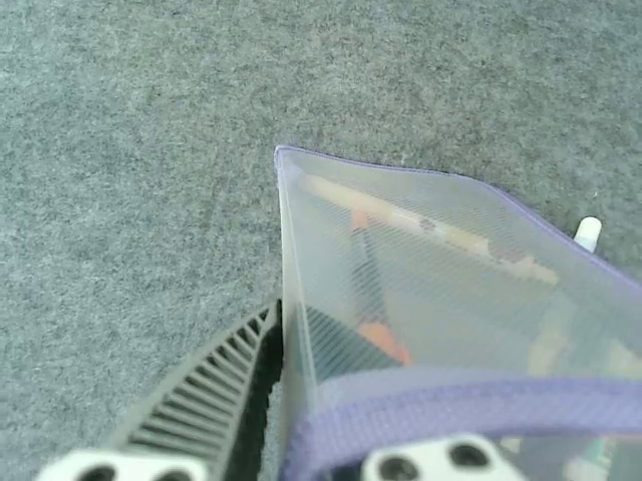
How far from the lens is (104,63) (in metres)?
0.23

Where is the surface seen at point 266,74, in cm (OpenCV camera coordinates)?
(-2.5, -8.5, 24.2)

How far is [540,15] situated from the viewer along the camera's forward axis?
0.26 meters

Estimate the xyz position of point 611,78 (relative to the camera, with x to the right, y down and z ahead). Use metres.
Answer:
(0.169, -0.090, 0.259)

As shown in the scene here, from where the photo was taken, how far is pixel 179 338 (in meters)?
0.23

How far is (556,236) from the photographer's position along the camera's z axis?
0.25 meters

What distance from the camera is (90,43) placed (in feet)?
0.77

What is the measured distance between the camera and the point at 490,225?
0.753ft

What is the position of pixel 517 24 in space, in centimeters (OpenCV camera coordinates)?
(11.3, -11.8, 25.5)

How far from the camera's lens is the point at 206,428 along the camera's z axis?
84 millimetres

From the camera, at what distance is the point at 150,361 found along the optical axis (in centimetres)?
22.7

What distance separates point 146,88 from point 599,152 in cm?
24.8

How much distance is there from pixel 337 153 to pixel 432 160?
2.05 inches

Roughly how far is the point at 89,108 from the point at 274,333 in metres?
0.18

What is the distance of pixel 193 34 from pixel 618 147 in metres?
0.24

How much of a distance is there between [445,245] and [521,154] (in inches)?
3.14

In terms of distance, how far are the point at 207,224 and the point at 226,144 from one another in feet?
0.14

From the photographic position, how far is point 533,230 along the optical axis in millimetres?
240
